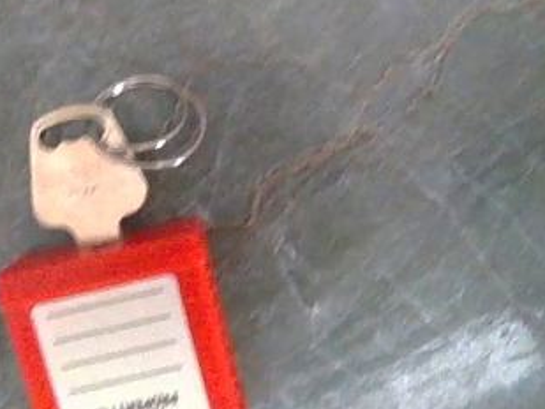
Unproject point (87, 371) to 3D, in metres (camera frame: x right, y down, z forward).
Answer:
(-0.034, 0.031, 0.126)

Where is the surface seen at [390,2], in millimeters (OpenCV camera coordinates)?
(23, -40, 139)

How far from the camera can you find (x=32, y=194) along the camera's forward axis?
0.456 feet

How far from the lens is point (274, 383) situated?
0.149 m

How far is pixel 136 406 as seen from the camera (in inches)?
5.04

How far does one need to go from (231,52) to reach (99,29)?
1.04 inches

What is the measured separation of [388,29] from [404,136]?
0.071 feet

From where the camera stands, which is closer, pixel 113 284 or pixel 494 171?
pixel 113 284

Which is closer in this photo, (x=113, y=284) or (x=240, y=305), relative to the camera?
(x=113, y=284)

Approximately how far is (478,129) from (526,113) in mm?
10

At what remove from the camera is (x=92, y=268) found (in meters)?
0.124

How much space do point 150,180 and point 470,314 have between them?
2.88 inches

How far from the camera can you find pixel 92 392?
12.7cm

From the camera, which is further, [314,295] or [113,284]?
[314,295]

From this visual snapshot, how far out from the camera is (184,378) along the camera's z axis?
0.128 meters

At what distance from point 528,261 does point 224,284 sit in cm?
6.4

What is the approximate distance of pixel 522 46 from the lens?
0.468 ft

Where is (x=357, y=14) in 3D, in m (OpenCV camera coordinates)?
(0.017, -0.038, 0.139)

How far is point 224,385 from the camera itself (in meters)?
0.129

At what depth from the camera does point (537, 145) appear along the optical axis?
146 mm

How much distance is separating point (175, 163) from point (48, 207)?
0.027m
